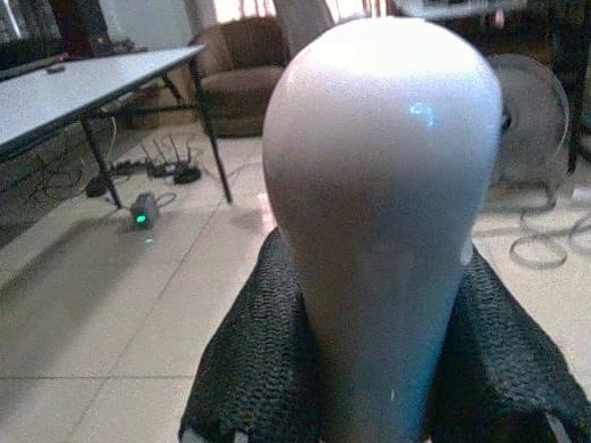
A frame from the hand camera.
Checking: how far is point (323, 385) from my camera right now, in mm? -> Around 67 millimetres.
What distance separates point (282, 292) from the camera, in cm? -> 6.6 centimetres or so.
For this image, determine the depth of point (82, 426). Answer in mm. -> Roughly 1044 millimetres.
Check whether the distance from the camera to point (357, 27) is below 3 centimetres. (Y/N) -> N.
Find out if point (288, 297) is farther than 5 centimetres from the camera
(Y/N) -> Y.
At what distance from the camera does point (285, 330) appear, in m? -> Close to 0.062 metres.
